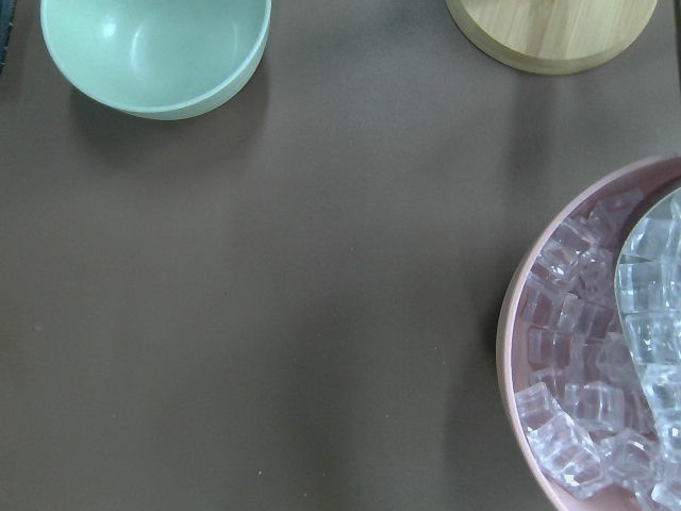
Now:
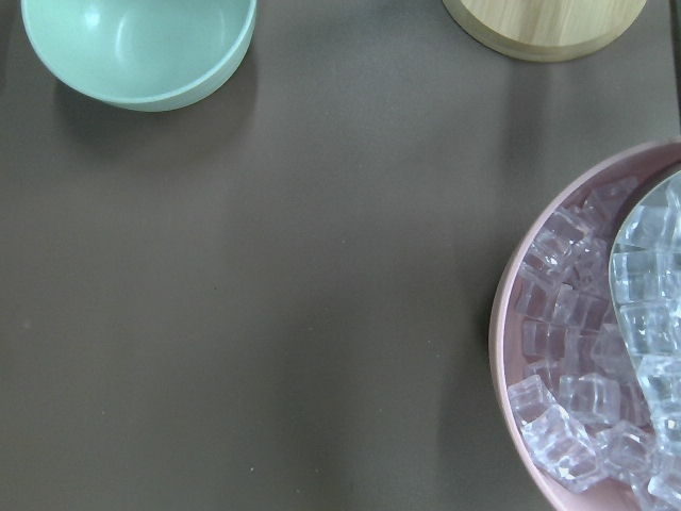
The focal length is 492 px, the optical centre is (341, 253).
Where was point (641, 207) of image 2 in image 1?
[646, 219]
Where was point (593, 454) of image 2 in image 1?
[598, 460]
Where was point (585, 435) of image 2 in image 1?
[590, 442]
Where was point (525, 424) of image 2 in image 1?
[530, 430]
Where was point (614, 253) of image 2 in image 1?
[620, 264]
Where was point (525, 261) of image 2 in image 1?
[532, 270]
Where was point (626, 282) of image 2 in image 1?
[631, 292]
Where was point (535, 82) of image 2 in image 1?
[542, 94]
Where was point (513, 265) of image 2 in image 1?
[521, 274]
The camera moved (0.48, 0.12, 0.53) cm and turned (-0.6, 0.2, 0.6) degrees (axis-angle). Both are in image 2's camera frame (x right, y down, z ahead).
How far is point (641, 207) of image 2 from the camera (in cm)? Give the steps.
Match in image 1: (646, 219)
Lens distortion: small
Without the rotation = (646, 219) rotated by (0.6, -0.2, -0.6) degrees = (643, 211)
Shift in y = 211 − 207 = 4 px, too small to triangulate
Depth by eye ≈ 22.2 cm
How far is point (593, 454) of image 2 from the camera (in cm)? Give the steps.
Match in image 1: (598, 460)
Lens distortion: small
Without the rotation = (598, 460) rotated by (0.6, -0.2, -0.6) degrees = (597, 451)
Shift in x = 597 − 593 = 4 px, too small to triangulate
Depth by eye ≈ 24.5 cm
